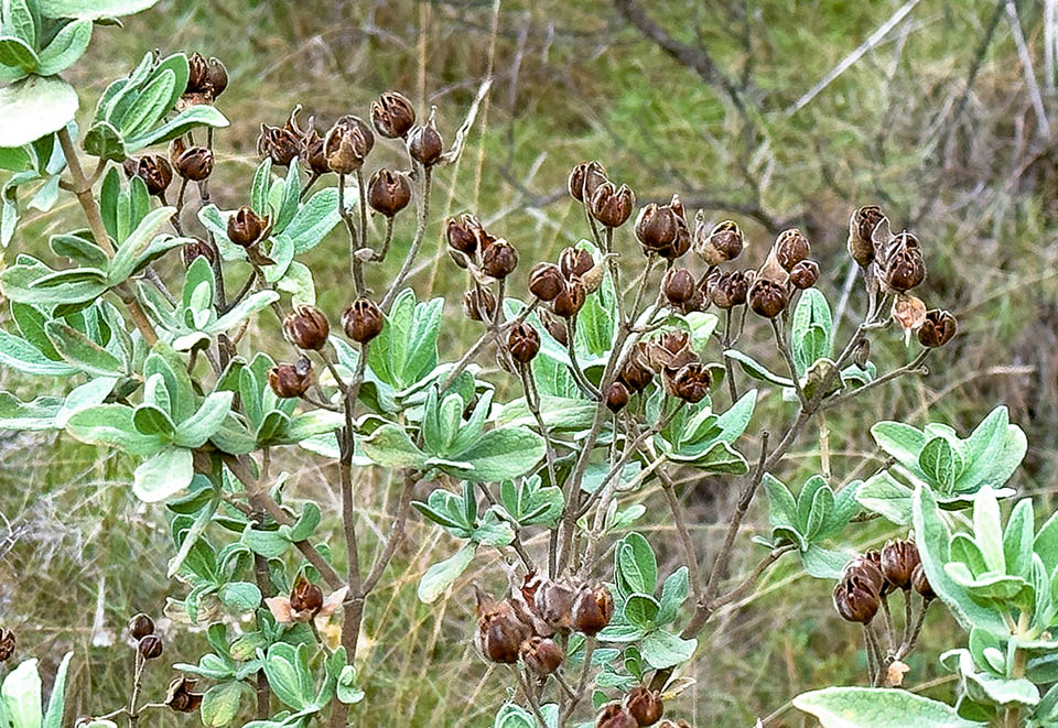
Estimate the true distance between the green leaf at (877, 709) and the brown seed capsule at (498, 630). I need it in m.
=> ~0.069 m.
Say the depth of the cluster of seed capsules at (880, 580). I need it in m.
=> ~0.377 m.
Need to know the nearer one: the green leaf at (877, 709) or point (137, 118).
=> The green leaf at (877, 709).
